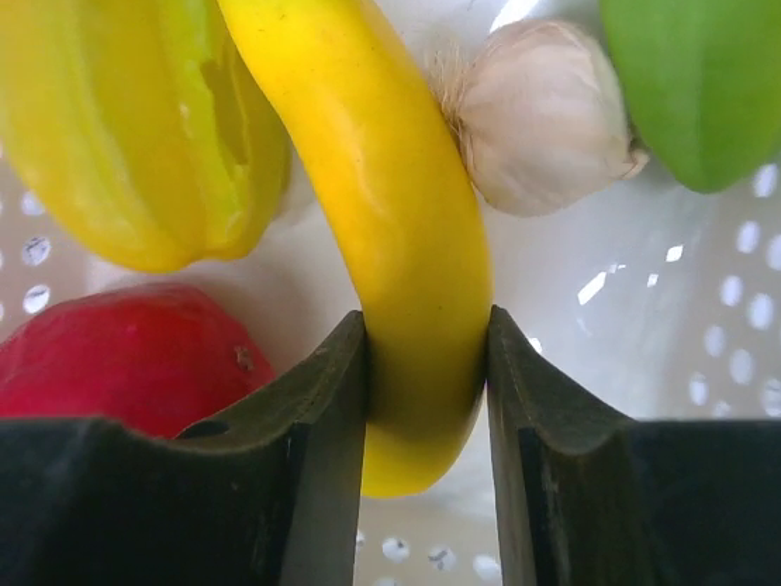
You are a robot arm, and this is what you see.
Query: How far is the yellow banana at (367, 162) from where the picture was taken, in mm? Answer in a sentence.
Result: The distance from the camera to the yellow banana at (367, 162) is 108 mm.
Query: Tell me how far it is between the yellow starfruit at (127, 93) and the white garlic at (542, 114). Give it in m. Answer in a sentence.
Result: Going straight from the yellow starfruit at (127, 93) to the white garlic at (542, 114) covers 0.090 m.
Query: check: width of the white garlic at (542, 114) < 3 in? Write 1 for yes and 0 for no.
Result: 1
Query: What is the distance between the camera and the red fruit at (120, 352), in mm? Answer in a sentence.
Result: From where the picture was taken, the red fruit at (120, 352) is about 121 mm away.
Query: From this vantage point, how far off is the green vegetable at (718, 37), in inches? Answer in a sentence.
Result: Seen from the camera, the green vegetable at (718, 37) lies at a depth of 4.4 in.
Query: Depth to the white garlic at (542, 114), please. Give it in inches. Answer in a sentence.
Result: Measured from the camera, the white garlic at (542, 114) is 4.6 in away.
